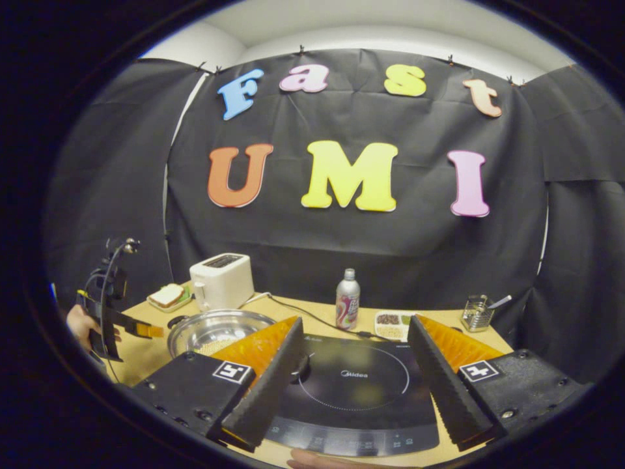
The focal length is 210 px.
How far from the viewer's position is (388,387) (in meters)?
0.253

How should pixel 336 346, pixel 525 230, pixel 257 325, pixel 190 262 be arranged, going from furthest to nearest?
pixel 190 262 → pixel 525 230 → pixel 257 325 → pixel 336 346

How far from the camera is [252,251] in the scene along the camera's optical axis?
0.880 m

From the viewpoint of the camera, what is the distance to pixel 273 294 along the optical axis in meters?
0.889

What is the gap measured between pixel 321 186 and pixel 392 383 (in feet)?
2.450

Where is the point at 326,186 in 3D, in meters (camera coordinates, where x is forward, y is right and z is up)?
(0.793, 0.050, 0.210)

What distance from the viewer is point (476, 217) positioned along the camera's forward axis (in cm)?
62.8

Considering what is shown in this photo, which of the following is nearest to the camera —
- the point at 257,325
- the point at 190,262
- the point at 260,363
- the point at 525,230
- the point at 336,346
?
the point at 260,363

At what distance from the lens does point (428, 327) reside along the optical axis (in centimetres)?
11.2

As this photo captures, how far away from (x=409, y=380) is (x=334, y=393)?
0.140 metres

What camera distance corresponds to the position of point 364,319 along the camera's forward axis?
0.586 metres

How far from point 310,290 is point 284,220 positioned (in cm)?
33.9

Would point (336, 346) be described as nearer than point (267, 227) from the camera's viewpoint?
Yes

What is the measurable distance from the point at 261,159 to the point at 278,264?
502 mm

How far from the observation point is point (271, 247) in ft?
2.821

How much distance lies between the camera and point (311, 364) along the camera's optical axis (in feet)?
1.115

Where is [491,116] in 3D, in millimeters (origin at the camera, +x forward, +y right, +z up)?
(534, 769, 643)

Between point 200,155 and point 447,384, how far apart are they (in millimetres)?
1192

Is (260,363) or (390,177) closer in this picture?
(260,363)

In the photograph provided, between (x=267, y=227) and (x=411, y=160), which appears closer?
(x=411, y=160)

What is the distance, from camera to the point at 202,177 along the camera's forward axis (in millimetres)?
899

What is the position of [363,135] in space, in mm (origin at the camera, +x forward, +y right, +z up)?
(739, 187, 452)

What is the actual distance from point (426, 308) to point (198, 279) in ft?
2.788
